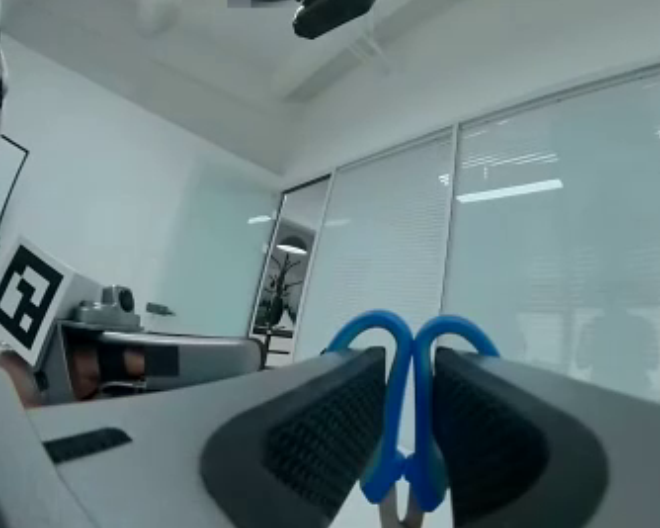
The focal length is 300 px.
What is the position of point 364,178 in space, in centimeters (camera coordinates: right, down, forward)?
(20.4, -52.7, 181.3)

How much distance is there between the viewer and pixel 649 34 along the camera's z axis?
1.703 feet

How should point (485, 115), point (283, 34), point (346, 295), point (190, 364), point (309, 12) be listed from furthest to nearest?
point (283, 34) > point (346, 295) > point (485, 115) > point (309, 12) > point (190, 364)

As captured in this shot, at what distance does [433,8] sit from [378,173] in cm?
136.8

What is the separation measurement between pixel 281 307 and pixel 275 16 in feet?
8.12

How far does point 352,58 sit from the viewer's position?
2.25 meters

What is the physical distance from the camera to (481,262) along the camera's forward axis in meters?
1.08

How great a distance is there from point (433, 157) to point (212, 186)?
1.92 metres

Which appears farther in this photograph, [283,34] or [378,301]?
[283,34]

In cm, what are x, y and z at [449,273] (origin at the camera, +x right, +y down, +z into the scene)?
(49.2, 5.2, 118.8)

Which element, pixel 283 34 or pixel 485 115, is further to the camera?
pixel 283 34

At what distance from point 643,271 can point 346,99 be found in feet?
7.81

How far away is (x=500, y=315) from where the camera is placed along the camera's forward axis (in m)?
0.97

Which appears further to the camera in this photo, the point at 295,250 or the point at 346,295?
the point at 295,250

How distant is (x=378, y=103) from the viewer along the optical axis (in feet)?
6.25

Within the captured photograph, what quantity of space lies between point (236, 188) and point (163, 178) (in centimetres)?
61.3

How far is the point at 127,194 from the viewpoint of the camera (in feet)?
7.20

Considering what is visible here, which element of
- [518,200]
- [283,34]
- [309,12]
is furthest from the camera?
[283,34]

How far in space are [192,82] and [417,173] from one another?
2345 mm

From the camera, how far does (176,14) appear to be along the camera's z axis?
2099 mm

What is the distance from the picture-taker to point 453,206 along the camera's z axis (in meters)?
1.23

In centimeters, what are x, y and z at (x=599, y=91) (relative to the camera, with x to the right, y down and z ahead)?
(101.2, -64.1, 72.3)

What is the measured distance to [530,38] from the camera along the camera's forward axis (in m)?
0.99
